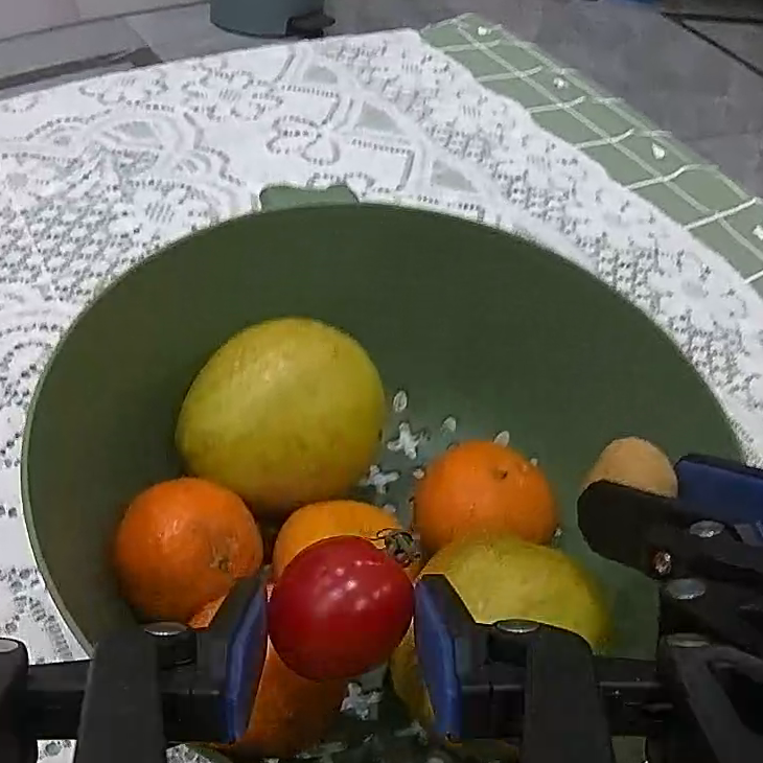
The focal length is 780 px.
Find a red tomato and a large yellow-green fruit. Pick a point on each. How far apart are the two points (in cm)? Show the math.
Red tomato: pixel (339, 607), depth ~ 14.5 cm
Large yellow-green fruit: pixel (279, 415), depth ~ 23.1 cm
Gap in the image plane ~ 4.0 cm
Depth gap = 23.1 - 14.5 = 8.6 cm
Straight-line distance = sqrt(gap in the image plane**2 + depth gap**2) = sqrt(4.0**2 + 8.6**2) = 9.5 cm
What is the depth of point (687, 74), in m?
1.716
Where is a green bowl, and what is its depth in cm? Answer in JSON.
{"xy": [449, 276], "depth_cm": 27.1}
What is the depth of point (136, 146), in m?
0.415
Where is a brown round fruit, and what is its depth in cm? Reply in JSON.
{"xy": [630, 465], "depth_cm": 18.5}
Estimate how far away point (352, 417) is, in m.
0.240
